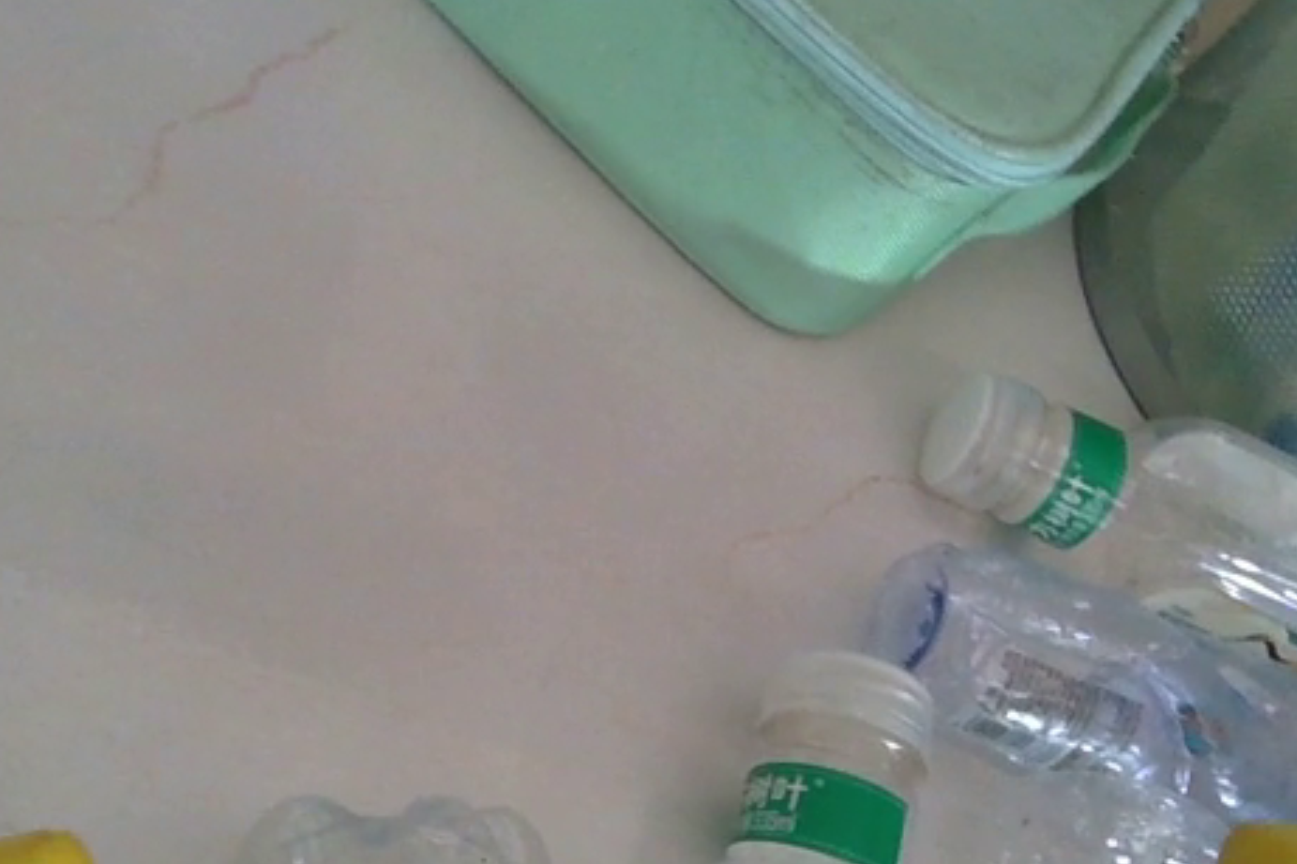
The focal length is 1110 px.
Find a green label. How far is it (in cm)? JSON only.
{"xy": [822, 811], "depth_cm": 23.4}
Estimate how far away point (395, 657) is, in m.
0.257
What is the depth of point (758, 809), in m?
0.240
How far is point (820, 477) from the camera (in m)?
0.330
